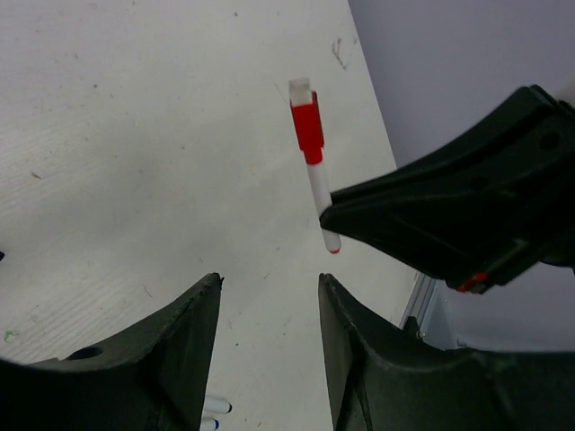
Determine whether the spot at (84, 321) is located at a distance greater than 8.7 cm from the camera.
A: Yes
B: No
A
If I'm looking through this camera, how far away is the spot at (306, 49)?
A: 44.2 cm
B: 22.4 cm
A
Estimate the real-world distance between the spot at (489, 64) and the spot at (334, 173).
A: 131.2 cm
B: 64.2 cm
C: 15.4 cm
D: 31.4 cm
D
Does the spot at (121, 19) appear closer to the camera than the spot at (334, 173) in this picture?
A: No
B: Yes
B
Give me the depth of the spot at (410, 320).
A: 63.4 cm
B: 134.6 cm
A
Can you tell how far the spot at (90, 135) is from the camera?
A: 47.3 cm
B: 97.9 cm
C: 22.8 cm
C
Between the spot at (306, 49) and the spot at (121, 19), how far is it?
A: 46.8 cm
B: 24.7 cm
B
